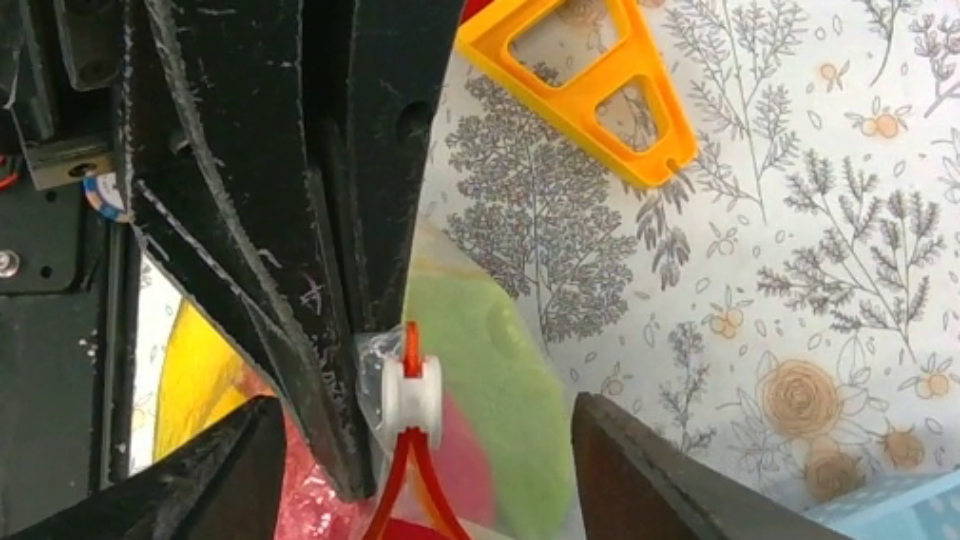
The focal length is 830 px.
How far sideways must you move the gripper to be aligned with the bag at pixel column 481, row 472, in centimetres? Answer: right 1.4
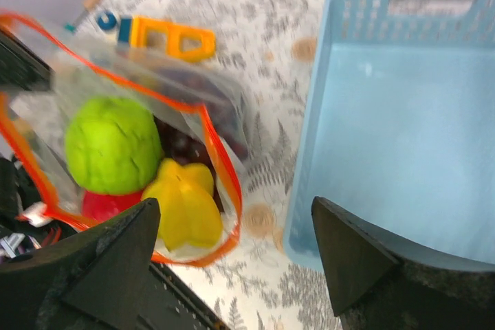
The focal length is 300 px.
How far sideways must you move the gripper to be aligned with the blue basket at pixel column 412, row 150, in centimetres? Answer: right 20.0
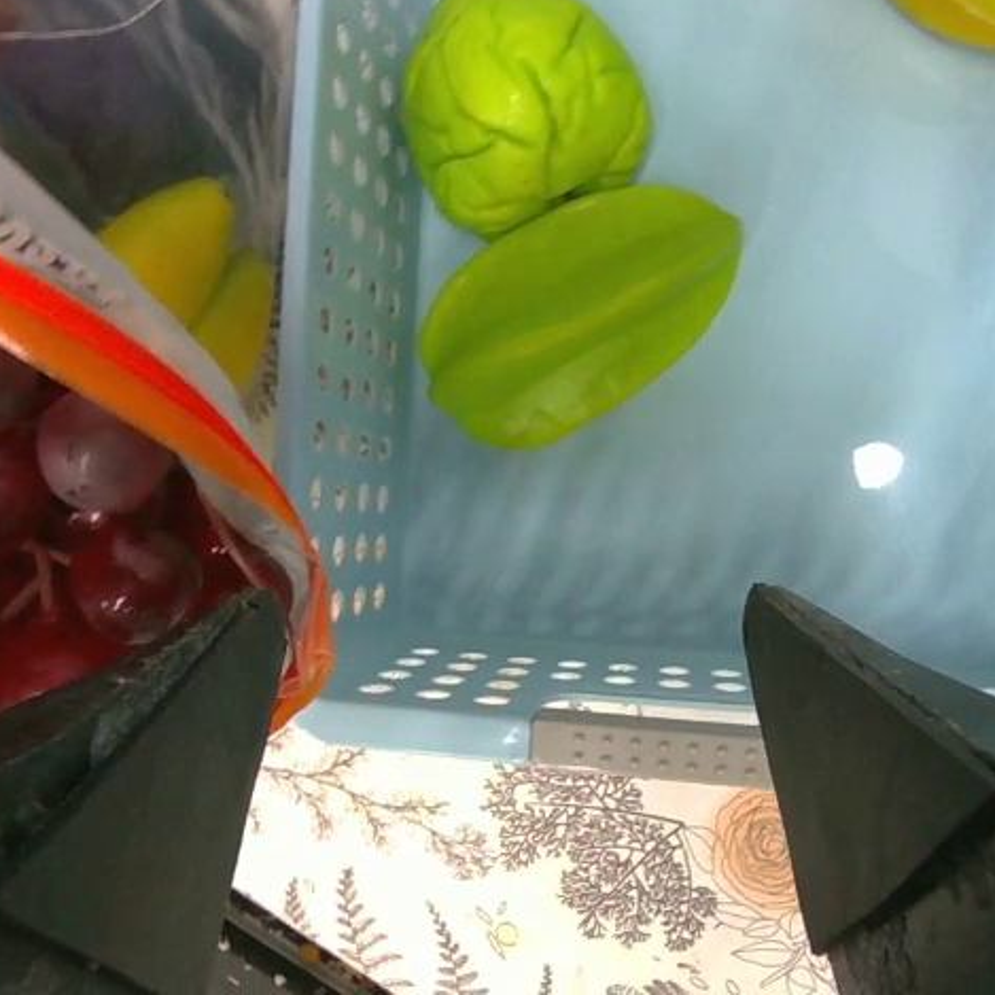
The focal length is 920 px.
How far sideways must you move the gripper to be aligned with the basket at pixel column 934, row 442, in centimetres? Answer: right 12.7
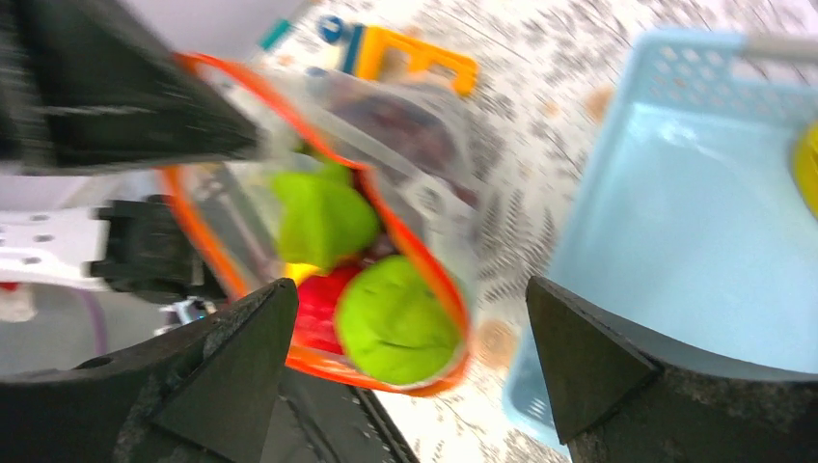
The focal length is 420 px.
How far sideways must you move the gripper to be aligned with the wrinkled green ball at pixel column 398, row 337, in centimetres? Answer: left 0.6
